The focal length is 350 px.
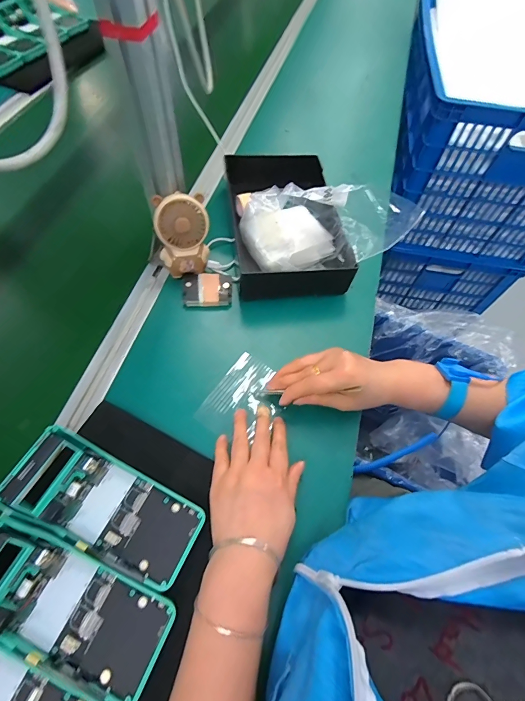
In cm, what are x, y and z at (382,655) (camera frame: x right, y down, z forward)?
(6.9, 17.6, 20.4)

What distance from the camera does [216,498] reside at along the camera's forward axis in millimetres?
341

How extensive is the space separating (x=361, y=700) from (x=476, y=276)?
1139 mm

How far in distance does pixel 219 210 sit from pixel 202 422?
1.089ft

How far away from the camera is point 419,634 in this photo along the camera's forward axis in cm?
20.8

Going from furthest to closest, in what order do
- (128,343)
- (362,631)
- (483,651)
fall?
(128,343)
(362,631)
(483,651)

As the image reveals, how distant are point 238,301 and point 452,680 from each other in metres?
0.420

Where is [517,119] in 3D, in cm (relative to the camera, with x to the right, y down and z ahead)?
(50.3, -45.4, 69.4)

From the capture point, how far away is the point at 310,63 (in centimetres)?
155.0

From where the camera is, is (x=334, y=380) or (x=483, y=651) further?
(x=334, y=380)

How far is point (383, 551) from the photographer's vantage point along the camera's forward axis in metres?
0.256

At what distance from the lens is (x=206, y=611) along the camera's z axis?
0.275m

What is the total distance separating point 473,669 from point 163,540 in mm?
256

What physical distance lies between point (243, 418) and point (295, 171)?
44.6 cm

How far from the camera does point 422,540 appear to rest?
0.804 feet

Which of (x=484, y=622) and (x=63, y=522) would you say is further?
(x=63, y=522)

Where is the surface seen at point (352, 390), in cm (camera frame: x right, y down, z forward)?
(9.5, 4.2, 37.3)

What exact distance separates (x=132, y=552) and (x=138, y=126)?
1.489ft

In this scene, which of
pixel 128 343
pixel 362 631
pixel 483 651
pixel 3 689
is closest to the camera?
pixel 483 651

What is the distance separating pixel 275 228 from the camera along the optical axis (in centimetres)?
45.9

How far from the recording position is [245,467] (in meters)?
0.351

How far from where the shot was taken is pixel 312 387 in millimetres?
382

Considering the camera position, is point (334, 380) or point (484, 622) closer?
point (484, 622)
